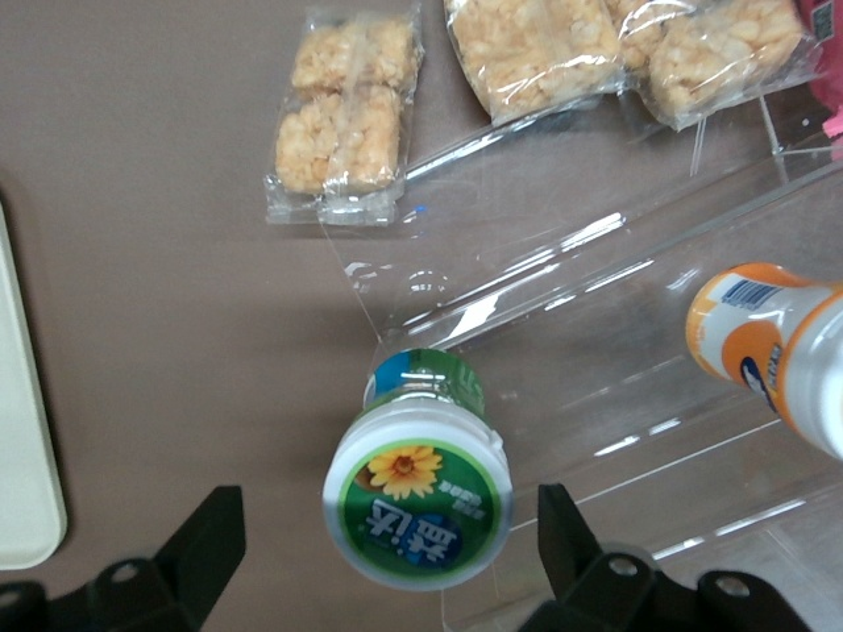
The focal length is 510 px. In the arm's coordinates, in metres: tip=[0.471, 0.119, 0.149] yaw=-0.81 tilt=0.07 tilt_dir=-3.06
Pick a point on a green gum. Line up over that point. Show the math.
Green gum: at (418, 494)
Spot straight below the gripper: (395, 490)
Gap right in the image ≈ 0.008 m
Gap up in the image ≈ 0.007 m
Image right, in the arm's axes = (cos(yaw), sin(yaw)) = (cos(-0.81), sin(-0.81)) = (0.689, -0.724)
Image up, in the arm's axes = (-sin(yaw), cos(yaw)) = (0.724, 0.689)
Move = gap right × image right + gap up × image up = 0.008 × (0.689, -0.724) + 0.007 × (0.724, 0.689) = (0.011, -0.001) m
New position = tip + move = (0.471, 0.119) + (0.011, -0.001) = (0.482, 0.118) m
Distance to move = √(0.011² + (-0.001)²) = 0.011 m
Lined up before the move (within 0.02 m)? 0.011 < 0.02, so yes
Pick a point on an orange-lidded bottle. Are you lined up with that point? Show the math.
Orange-lidded bottle: at (776, 348)
Spot straight below the gripper: (395, 490)
Gap right in the image ≈ 0.119 m
Gap up in the image ≈ 0.040 m
Image right, in the arm's axes = (cos(yaw), sin(yaw)) = (cos(-0.81), sin(-0.81)) = (0.689, -0.724)
Image up, in the arm's axes = (-sin(yaw), cos(yaw)) = (0.724, 0.689)
Move = gap right × image right + gap up × image up = 0.119 × (0.689, -0.724) + 0.040 × (0.724, 0.689) = (0.111, -0.059) m
New position = tip + move = (0.471, 0.119) + (0.111, -0.059) = (0.582, 0.060) m
Distance to move = √(0.111² + (-0.059)²) = 0.126 m
Lined up (within 0.02 m)? 0.126 ≥ 0.02, so no
